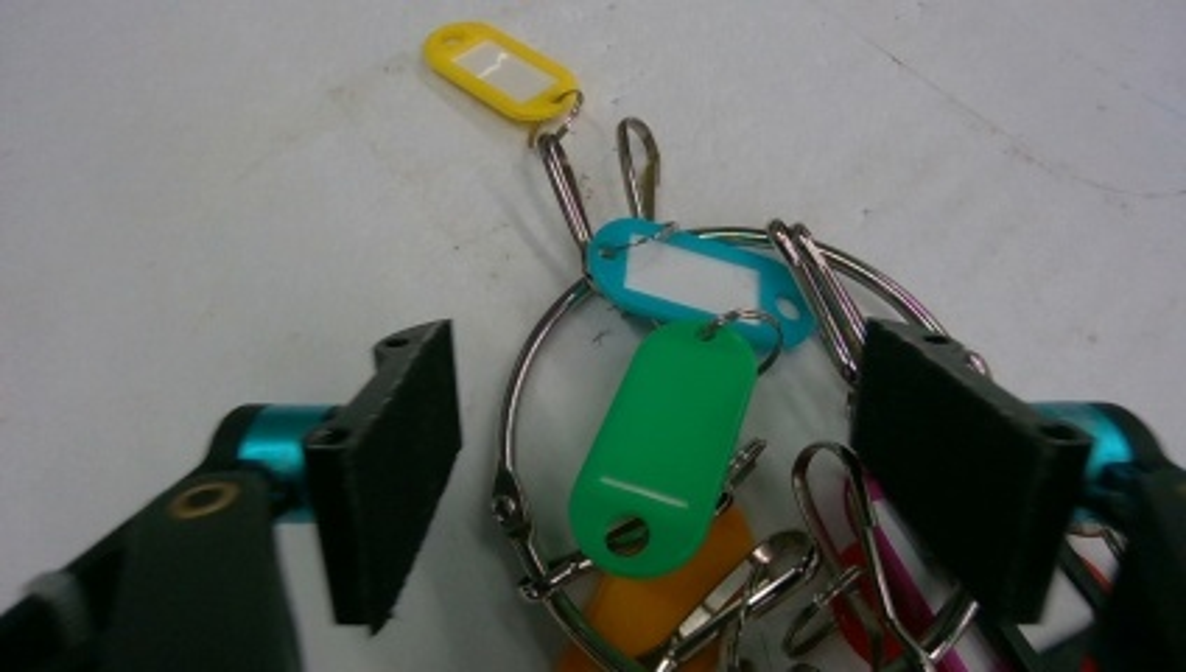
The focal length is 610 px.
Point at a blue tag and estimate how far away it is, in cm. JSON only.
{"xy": [672, 275], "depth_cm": 11.7}
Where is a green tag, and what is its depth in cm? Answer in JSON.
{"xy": [655, 463], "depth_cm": 9.4}
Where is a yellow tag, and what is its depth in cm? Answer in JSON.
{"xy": [504, 74], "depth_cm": 15.6}
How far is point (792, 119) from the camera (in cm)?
15.0
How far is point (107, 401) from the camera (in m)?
0.123
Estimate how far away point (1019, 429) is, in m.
0.062
